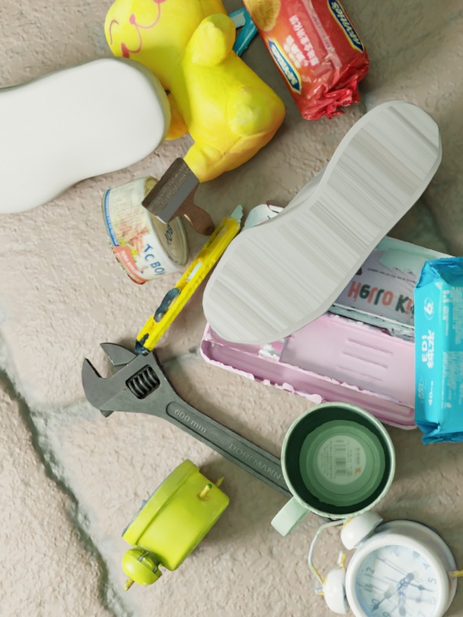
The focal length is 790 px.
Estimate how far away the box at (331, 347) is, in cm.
66.4
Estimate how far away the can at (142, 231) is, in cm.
67.1
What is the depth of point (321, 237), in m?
0.590
